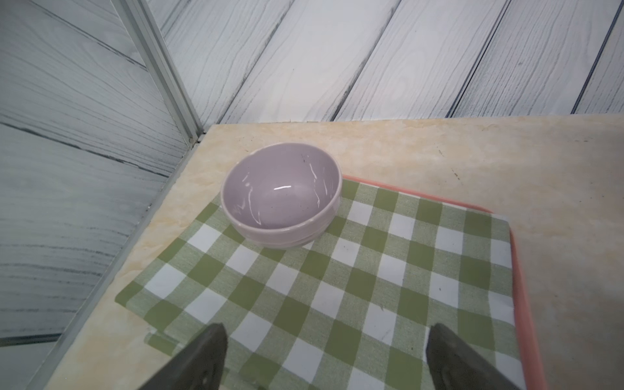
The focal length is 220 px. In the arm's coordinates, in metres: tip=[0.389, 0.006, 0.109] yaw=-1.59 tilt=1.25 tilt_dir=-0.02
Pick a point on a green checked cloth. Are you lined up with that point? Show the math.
Green checked cloth: pixel (337, 286)
Spot straight below the gripper: (322, 372)
Gap right in the image ≈ 0.014 m
Gap up in the image ≈ 0.059 m
Image right, in the arm's axes = (cos(yaw), sin(yaw)) = (cos(-1.59), sin(-1.59)) = (-0.019, -1.000)
Image up, in the arm's axes = (-sin(yaw), cos(yaw)) = (1.000, -0.019)
Move = gap right × image right + gap up × image up = 0.014 × (-0.019, -1.000) + 0.059 × (1.000, -0.019) = (0.059, -0.015) m
Goal = tip + move = (0.389, 0.006) + (0.059, -0.015) = (0.448, -0.009) m
Distance to move = √(0.059² + (-0.015)²) = 0.061 m
Lined up (within 0.02 m)? 0.061 ≥ 0.02, so no
